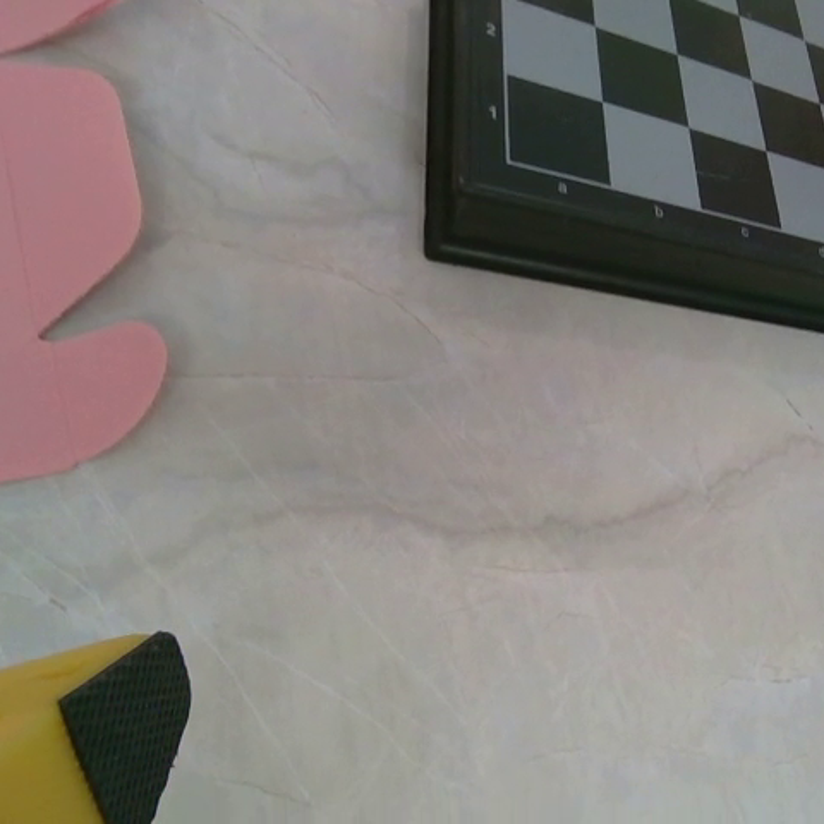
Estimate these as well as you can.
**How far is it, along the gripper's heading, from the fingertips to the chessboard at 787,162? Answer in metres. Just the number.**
0.238

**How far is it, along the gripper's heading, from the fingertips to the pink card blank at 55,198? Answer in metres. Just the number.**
0.144

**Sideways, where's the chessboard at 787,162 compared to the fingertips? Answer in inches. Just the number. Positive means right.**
4.7

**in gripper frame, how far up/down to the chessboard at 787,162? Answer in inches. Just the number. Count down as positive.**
-1.7

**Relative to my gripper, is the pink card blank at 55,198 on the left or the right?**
left

